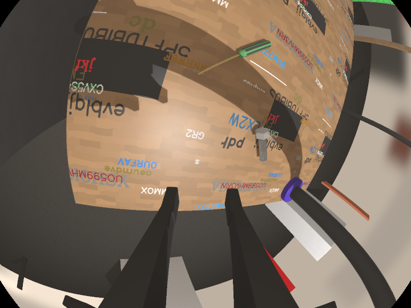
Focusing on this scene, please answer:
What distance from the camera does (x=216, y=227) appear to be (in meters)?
1.494

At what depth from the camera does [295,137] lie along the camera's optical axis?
32.2 centimetres

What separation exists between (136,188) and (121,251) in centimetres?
153.9

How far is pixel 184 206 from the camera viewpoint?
0.282m

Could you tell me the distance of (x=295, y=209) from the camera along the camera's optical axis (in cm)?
132.4

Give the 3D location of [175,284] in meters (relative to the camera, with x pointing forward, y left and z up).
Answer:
(1.177, 0.320, -1.419)

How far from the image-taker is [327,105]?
33.3 centimetres

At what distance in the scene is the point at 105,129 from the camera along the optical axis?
168 mm

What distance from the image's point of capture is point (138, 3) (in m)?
0.106

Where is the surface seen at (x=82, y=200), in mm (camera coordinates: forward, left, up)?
(192, 215, -81)

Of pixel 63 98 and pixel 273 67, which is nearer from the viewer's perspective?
pixel 273 67

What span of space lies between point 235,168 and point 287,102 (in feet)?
0.581

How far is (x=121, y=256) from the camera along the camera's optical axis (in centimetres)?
120.0

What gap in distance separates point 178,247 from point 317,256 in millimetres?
1470

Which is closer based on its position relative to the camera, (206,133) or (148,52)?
(148,52)

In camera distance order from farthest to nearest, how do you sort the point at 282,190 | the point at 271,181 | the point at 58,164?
the point at 58,164 > the point at 282,190 > the point at 271,181

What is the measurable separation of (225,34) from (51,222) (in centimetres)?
169.2
